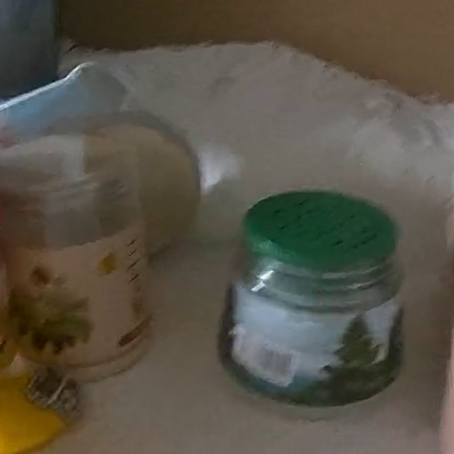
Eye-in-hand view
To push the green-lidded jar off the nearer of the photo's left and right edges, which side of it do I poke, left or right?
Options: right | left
left
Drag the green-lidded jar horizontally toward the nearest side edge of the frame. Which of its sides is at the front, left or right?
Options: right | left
right
